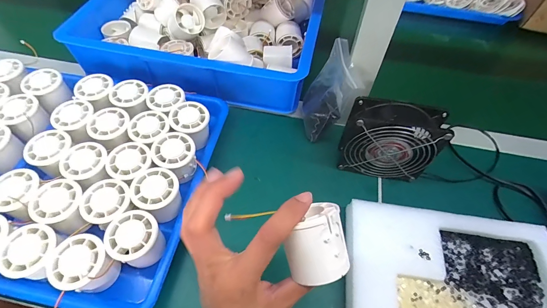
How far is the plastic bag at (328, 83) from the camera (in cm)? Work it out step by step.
Opposite edges: (350, 57), (307, 137)
Physical size ≈ 14.0 cm
Size in the image = √((350 - 307)² + (137 - 57)²) = 91 px
Focal length ≈ 290 px
Distance = focal length × physical size / size in the image = 290 × 14.0 / 91 = 44.6 cm
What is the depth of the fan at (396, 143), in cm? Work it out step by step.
Opposite edges: (341, 136), (454, 135)
Physical size ≈ 15.5 cm
Size in the image = √((454 - 341)² + (136 - 135)²) = 113 px
Distance = focal length × physical size / size in the image = 290 × 15.5 / 113 = 39.8 cm
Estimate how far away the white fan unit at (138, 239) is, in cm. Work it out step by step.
Opposite edges: (103, 239), (165, 240)
Physical size ≈ 7.4 cm
Size in the image = √((165 - 103)² + (240 - 239)²) = 62 px
Distance = focal length × physical size / size in the image = 290 × 7.4 / 62 = 34.6 cm
